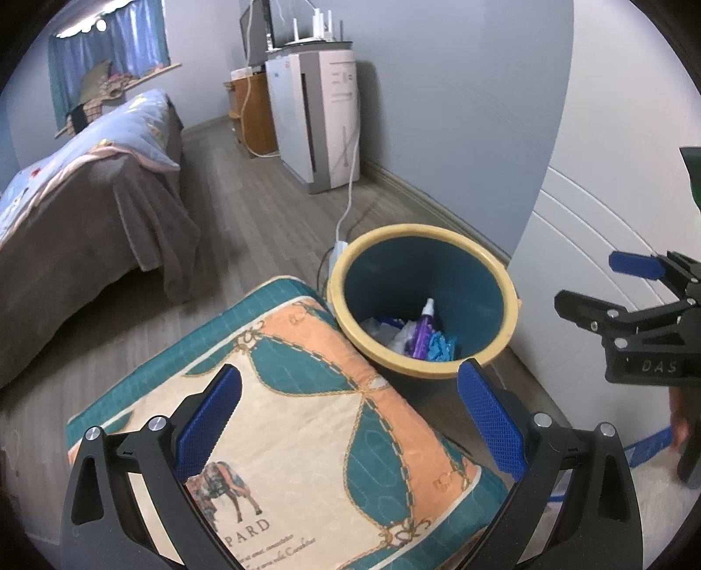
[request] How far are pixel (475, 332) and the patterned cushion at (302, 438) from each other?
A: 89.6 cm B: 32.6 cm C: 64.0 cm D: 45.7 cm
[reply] B
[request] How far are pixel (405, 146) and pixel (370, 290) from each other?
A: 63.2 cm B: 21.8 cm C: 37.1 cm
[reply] A
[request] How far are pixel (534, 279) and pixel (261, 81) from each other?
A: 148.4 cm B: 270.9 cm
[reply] A
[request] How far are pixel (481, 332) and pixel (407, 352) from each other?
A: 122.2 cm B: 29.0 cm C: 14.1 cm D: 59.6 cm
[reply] C
